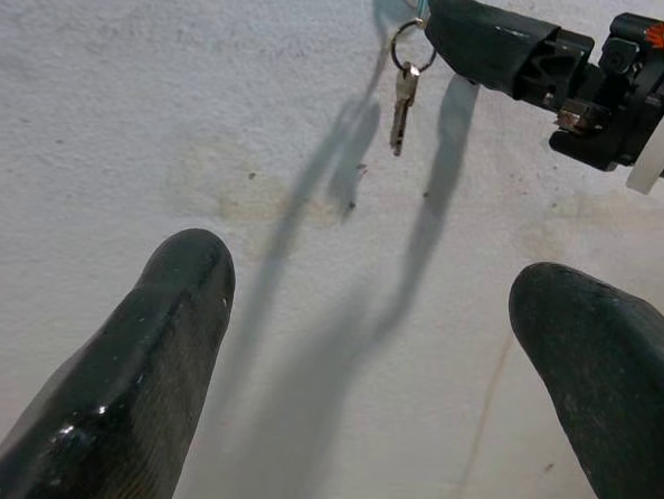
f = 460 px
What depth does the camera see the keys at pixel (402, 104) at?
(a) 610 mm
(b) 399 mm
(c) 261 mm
(c)
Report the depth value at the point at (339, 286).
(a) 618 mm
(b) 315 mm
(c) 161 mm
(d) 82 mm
(b)
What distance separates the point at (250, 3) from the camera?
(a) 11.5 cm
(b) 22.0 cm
(b)
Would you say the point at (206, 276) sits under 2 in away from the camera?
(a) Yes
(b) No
(b)
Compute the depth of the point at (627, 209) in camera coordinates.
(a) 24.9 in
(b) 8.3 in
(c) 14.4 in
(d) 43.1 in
(c)
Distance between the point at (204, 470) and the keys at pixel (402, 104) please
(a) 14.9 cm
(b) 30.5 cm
(b)
